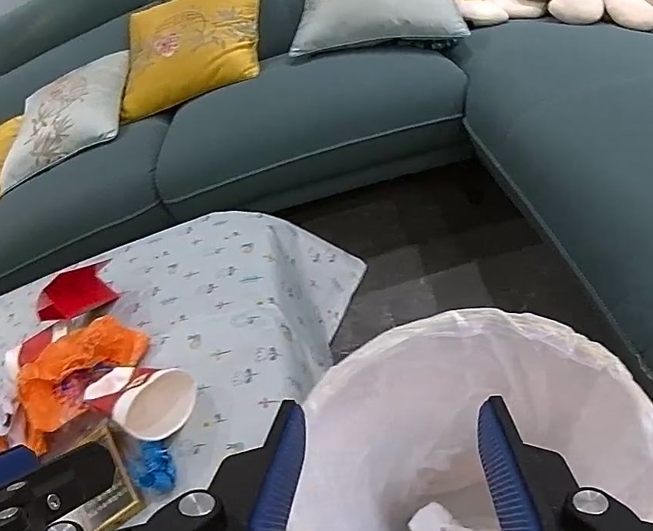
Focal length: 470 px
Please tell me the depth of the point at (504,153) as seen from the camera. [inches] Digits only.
30.0
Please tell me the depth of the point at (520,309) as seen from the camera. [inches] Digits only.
36.0
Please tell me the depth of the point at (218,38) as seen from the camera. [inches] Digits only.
44.0
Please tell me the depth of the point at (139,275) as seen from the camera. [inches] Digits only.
21.8
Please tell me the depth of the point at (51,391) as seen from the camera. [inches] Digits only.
15.4
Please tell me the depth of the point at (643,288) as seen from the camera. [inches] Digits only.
17.7
